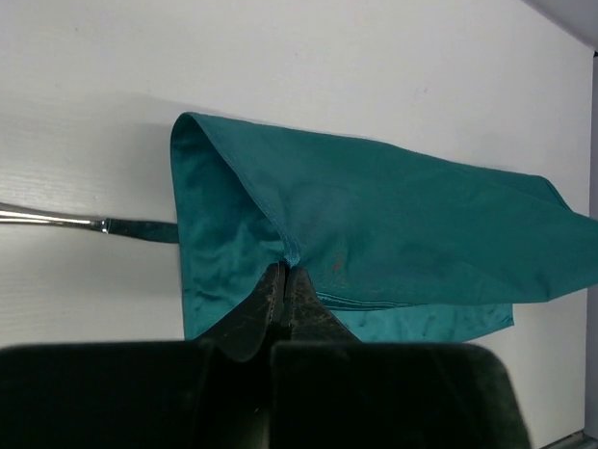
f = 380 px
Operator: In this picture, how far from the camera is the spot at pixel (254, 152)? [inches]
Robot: Somewhere near 12.7 inches.
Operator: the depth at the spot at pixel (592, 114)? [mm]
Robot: Somewhere near 702 millimetres.
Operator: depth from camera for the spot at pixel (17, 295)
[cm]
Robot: Approximately 25.1 centimetres.
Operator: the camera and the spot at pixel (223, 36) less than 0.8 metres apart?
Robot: yes
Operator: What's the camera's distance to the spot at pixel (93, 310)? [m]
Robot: The spot at pixel (93, 310) sits about 0.274 metres away.
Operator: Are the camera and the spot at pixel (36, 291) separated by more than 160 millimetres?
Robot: yes
